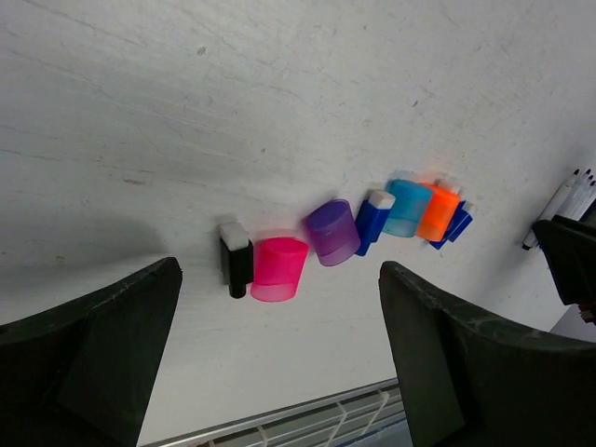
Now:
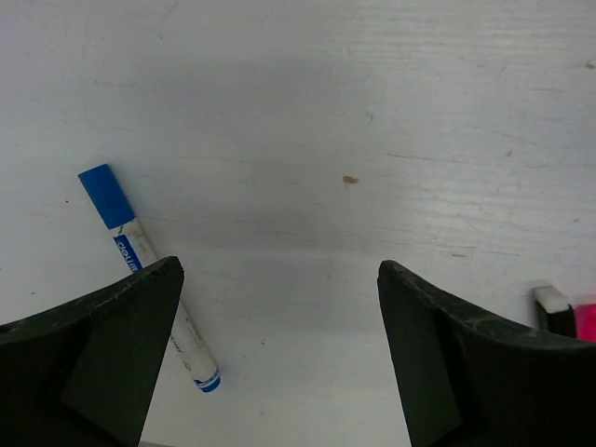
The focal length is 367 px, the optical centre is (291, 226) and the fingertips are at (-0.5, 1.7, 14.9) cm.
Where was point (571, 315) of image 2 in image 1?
[250, 251]
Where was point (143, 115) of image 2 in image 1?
out of view
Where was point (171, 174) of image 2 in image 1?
out of view
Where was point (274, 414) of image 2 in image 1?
out of view
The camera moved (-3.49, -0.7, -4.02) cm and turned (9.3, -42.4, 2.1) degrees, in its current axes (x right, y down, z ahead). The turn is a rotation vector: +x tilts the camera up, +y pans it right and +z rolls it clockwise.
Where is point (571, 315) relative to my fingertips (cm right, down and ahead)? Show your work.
Match in image 1: (250, 251)
Lens distortion: small
With the camera's turn undone = (250, 251) rotated by (-9.3, 42.4, -2.1) degrees = (565, 324)
Parallax in y = 324 - 315 = 9 px, too small to triangulate
Depth ≈ 17.3 cm
Right of the camera ≈ 13.4 cm
Down from the camera ≈ 4.2 cm
Offset = (right, down, depth) - fingertips = (13.4, 4.2, 17.3) - (-0.5, 1.7, 14.9) = (13.9, 2.5, 2.4) cm
Between the fingers? no
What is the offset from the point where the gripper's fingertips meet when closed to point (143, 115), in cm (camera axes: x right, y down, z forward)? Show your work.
Match in image 1: out of view, so can't triangulate
Depth ≈ 17.5 cm
Right of the camera = (x - centre x) × depth / focal length = (143 - 291) × 17.5 / 367 = -7.1 cm
Down from the camera = (y - centre y) × depth / focal length = (115 - 226) × 17.5 / 367 = -5.3 cm
Offset = (right, down, depth) - fingertips = (-7.1, -5.3, 17.5) - (-0.5, 1.7, 14.9) = (-6.6, -7.0, 2.6) cm
Between the fingers? no
